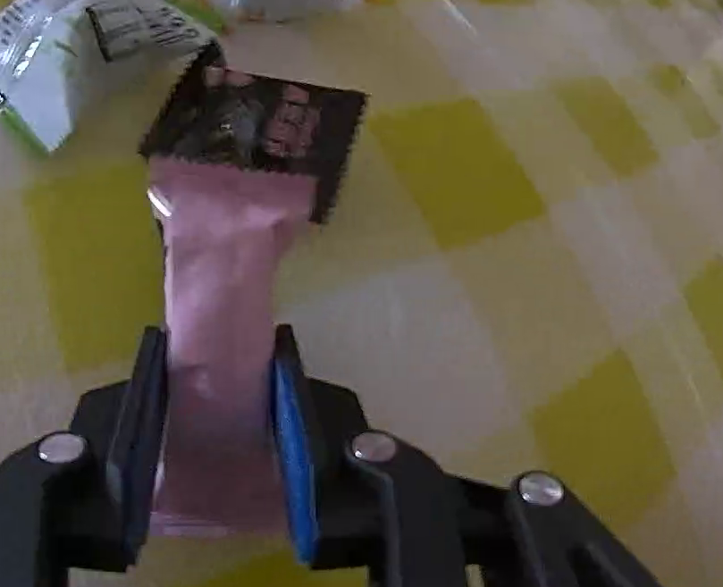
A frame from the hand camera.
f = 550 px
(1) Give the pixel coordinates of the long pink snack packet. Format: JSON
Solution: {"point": [222, 301]}
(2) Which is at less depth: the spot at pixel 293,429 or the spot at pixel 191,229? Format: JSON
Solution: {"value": "spot at pixel 293,429"}
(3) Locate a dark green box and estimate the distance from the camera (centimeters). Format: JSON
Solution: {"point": null, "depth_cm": null}
